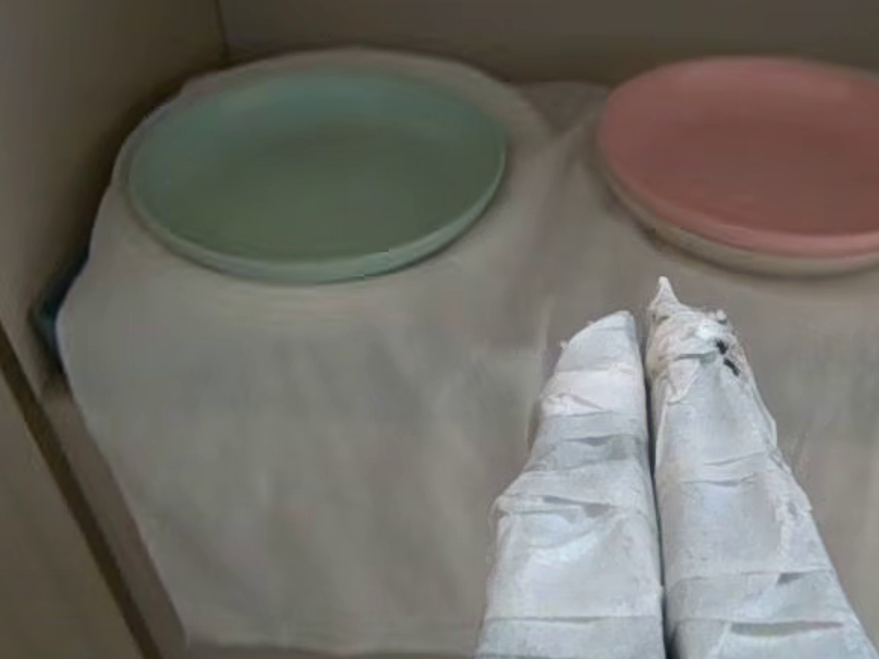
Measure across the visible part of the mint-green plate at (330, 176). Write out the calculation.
True size ≈ 19.7 cm
Edges: (126, 176), (501, 176)
Size in the image = 501 - 126 = 375 px
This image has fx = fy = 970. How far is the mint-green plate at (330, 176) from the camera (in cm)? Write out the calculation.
Distance from the camera = focal length * true size / size in the image = 970 * 19.7 / 375 = 51.0 cm
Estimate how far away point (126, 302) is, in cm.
46.7
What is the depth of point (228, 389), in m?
0.48
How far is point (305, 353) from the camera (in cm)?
46.8
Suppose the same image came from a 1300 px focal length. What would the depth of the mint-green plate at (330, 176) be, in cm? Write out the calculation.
Distance from the camera = focal length * true size / size in the image = 1300 * 19.7 / 375 = 68.3 cm
